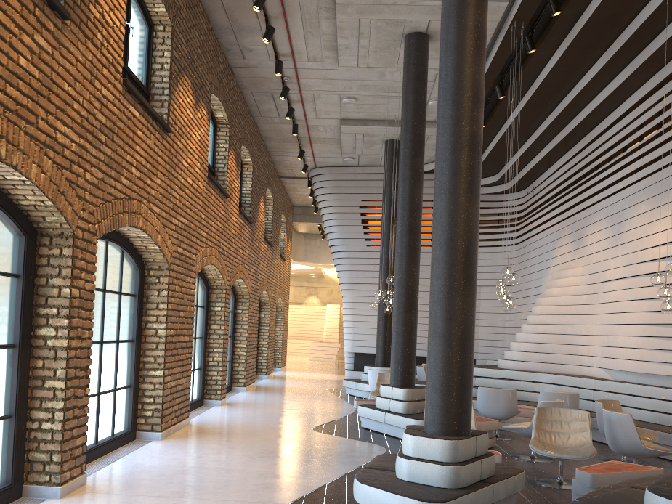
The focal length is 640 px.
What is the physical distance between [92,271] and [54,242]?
1.70 ft

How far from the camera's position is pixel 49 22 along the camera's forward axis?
491 cm

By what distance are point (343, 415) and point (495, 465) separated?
623cm

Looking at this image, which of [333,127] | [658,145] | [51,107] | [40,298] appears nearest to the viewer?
[51,107]

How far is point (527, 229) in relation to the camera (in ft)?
51.9

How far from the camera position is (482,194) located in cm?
1785

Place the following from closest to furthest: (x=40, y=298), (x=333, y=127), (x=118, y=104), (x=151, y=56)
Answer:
(x=40, y=298)
(x=118, y=104)
(x=151, y=56)
(x=333, y=127)

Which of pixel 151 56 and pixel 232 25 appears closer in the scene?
pixel 151 56

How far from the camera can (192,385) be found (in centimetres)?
1104

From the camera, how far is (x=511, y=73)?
37.8 ft

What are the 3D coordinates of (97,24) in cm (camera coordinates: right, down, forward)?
(-210, -200, 582)

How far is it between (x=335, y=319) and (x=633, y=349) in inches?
949

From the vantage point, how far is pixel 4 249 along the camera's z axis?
496 cm

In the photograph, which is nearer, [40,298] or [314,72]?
[40,298]

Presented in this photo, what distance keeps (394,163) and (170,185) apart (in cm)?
795

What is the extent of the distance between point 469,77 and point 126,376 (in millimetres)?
5251

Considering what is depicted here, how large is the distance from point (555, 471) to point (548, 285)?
6.43 m

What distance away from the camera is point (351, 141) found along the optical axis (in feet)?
51.2

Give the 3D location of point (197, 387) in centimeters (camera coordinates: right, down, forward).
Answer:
(-252, 245, 1139)

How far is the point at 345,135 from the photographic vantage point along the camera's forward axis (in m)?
15.1

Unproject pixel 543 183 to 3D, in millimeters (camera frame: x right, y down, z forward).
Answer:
(4839, -1584, 15350)

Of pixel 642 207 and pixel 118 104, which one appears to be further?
pixel 642 207

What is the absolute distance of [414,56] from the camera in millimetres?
9918
